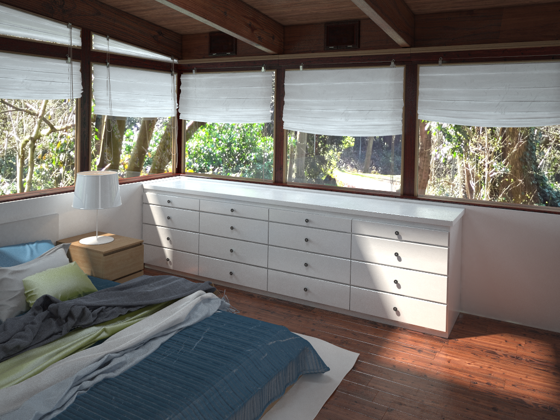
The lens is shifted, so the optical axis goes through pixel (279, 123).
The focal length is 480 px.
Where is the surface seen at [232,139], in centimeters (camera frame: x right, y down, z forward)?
(-52, 17, 530)

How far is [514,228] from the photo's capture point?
3808 millimetres

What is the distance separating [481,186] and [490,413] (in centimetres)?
185

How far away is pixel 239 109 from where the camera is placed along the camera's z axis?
16.9ft

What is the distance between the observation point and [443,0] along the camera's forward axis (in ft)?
13.0

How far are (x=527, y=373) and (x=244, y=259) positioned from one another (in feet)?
7.70

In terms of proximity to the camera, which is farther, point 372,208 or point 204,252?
point 204,252

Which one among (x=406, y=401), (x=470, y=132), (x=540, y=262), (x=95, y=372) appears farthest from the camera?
(x=470, y=132)

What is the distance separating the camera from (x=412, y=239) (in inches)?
142

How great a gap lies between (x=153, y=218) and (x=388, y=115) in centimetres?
258

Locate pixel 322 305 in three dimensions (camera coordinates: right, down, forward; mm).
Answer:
(362, 1533, 4018)

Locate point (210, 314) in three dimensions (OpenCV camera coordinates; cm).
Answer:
(-45, 125, 313)

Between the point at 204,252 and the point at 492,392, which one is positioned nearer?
the point at 492,392

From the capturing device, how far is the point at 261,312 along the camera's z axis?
155 inches

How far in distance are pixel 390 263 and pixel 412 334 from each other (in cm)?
53

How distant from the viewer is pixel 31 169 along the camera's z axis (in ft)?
13.3

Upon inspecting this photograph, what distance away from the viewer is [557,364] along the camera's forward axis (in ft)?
10.4

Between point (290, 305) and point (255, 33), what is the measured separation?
8.17ft

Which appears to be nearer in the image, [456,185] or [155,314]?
[155,314]

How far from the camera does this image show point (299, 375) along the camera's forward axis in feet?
9.39

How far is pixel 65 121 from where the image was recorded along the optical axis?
4339 millimetres

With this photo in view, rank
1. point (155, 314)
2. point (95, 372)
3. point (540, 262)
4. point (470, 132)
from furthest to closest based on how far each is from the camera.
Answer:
1. point (470, 132)
2. point (540, 262)
3. point (155, 314)
4. point (95, 372)

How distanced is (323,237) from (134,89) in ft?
8.29
